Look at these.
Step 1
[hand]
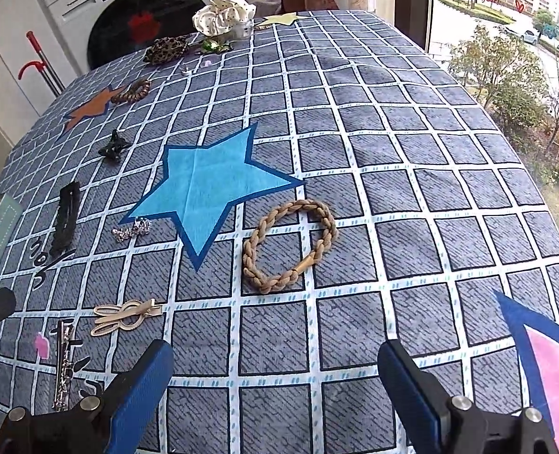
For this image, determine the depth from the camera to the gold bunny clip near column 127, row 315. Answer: About 14.7 cm.
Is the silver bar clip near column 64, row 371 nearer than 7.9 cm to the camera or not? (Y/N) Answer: N
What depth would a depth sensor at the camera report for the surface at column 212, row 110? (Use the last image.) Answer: Roughly 26.6 cm.
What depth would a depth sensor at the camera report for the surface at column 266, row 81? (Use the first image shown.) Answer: I'd estimate 28.8 cm.
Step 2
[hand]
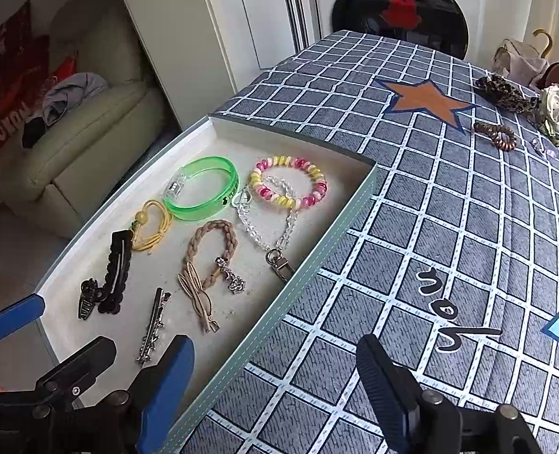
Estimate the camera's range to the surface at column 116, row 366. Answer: Roughly 18.5 cm.
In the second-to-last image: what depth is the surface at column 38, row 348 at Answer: Roughly 14.3 cm.
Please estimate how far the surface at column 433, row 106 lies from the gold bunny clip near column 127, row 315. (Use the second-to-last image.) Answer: Estimated: 30.2 cm.
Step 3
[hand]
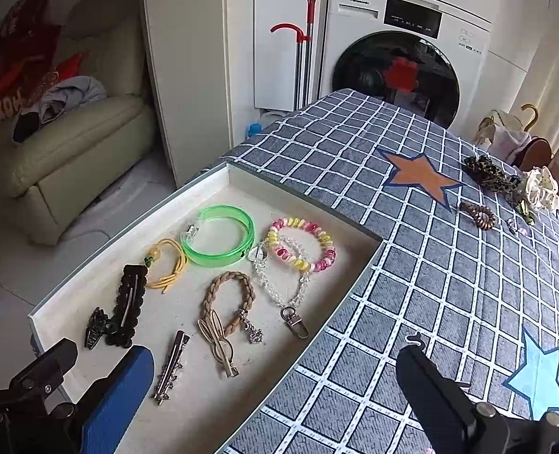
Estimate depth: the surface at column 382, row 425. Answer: About 17.4 cm from the camera.
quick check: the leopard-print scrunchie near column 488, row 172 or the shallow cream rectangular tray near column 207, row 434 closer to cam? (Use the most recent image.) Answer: The closer one is the shallow cream rectangular tray.
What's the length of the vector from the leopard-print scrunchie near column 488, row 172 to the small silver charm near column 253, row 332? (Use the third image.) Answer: It comes to 45.3 cm.
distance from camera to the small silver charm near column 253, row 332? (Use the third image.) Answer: Estimated at 22.2 cm.
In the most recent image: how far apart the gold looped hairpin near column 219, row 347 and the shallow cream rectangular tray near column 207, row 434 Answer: Roughly 7.0 cm.
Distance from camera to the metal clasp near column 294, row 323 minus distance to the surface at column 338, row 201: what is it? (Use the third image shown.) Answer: Around -11.9 cm, I think.
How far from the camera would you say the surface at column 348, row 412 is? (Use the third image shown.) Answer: Close to 18.4 cm.
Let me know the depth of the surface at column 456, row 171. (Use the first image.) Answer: Close to 18.2 cm.
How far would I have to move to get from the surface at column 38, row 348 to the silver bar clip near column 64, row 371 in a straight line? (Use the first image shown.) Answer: It's about 4.4 cm.
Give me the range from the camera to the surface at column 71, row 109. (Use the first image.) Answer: Roughly 39.8 cm from the viewpoint.
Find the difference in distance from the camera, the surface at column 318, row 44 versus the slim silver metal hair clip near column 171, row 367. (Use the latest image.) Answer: About 70.8 cm further away.
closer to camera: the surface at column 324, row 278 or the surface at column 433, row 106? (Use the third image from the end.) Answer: It looks like the surface at column 324, row 278 is nearer.
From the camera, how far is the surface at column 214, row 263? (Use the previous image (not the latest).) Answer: I'd estimate 22.6 cm.
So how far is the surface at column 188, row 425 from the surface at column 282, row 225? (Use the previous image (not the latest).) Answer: About 16.8 cm apart.
